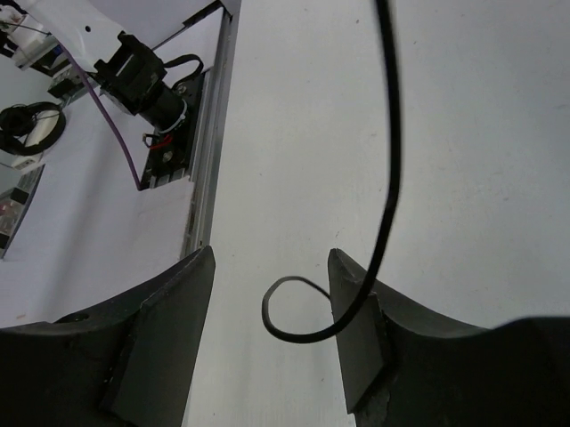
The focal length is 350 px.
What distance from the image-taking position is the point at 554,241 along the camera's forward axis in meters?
0.231

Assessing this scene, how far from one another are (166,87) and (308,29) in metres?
0.225

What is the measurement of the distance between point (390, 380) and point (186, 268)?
0.072m

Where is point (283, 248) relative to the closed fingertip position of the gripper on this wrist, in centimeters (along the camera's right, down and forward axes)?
(0.5, 1.3, 19.6)

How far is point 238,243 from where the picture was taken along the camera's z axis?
38.0 centimetres

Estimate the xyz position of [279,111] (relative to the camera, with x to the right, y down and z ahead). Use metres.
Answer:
(-0.008, -0.138, 0.448)

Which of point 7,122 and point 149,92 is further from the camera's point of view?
point 7,122

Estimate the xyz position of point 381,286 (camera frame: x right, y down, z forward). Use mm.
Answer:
(28, 20, 102)

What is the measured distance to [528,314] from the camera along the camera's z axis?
22.1cm

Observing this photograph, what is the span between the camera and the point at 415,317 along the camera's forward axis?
78 millimetres

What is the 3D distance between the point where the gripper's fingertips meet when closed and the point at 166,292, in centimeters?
6.1

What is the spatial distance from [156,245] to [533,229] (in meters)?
0.402

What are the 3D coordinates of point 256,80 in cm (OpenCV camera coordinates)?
(-4.3, -20.3, 51.0)

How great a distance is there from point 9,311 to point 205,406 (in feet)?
1.571

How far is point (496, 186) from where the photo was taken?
26.7 cm

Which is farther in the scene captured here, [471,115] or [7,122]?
[7,122]

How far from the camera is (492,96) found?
303 millimetres

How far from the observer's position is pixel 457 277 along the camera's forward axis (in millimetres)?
252

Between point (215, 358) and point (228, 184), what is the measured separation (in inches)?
8.07

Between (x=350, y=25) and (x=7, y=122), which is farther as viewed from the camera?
(x=7, y=122)

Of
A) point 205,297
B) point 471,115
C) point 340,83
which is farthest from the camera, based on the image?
point 340,83

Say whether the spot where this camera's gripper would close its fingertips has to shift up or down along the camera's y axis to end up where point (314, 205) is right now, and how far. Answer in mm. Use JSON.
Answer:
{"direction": "up", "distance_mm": 30}

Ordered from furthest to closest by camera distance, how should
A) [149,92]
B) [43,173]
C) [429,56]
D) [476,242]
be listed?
[43,173] > [149,92] > [429,56] > [476,242]

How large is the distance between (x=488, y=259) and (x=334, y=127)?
210mm

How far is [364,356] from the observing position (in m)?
0.088

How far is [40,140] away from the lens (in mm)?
831

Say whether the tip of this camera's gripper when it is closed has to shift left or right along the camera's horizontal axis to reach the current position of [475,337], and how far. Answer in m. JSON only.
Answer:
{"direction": "right", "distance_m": 0.030}
